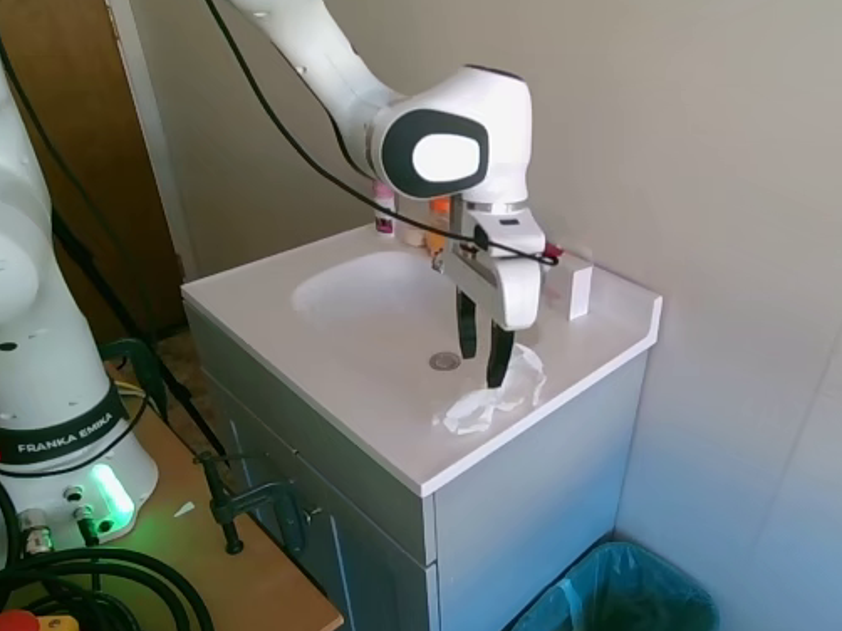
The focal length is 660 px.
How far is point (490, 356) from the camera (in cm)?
77.3
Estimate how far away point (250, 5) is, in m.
0.550
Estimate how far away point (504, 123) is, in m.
0.669
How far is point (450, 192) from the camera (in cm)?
66.7
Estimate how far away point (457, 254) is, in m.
0.811
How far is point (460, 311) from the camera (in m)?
0.844
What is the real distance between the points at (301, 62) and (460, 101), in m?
0.164
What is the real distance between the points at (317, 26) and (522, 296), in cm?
33.0
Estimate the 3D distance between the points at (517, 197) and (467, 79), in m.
0.128
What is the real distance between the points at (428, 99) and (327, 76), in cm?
11.7
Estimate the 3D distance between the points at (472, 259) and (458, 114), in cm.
17.8
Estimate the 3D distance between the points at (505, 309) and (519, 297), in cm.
1.9
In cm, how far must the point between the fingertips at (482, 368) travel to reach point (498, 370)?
5.5
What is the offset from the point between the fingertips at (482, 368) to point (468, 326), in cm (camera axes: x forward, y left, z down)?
1.3, 1.8, -5.4
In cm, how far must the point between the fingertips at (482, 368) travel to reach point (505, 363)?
6.0
